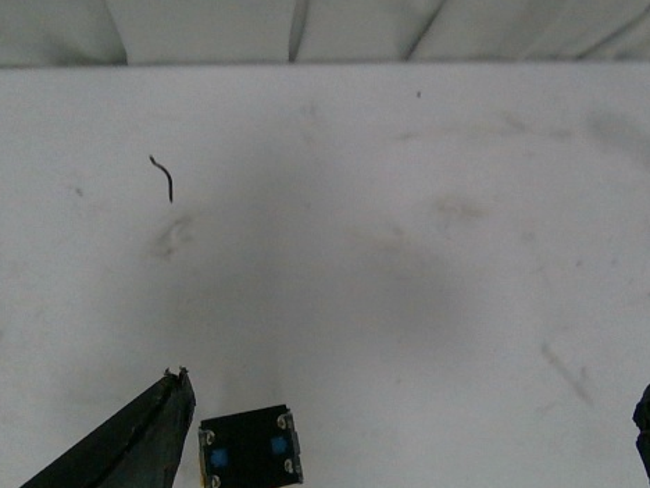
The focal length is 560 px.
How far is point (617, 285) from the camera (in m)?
0.350
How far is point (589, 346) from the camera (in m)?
0.328
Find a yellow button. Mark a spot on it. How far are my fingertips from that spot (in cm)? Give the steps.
Where the fingertips would meet: pixel (405, 379), depth ≈ 10.2 cm
Yellow button: pixel (247, 455), depth ≈ 20.4 cm
Forward = object depth - fingertip depth = 20.4 - 10.2 = 10.2 cm
Right of the fingertips ≈ -4.9 cm
Down from the fingertips ≈ 5.0 cm
Straight-line distance = sqrt(forward^2 + right^2 + down^2) = sqrt(10.2^2 + (-4.9)^2 + 5.0^2) = 12.4 cm
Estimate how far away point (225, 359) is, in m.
0.289
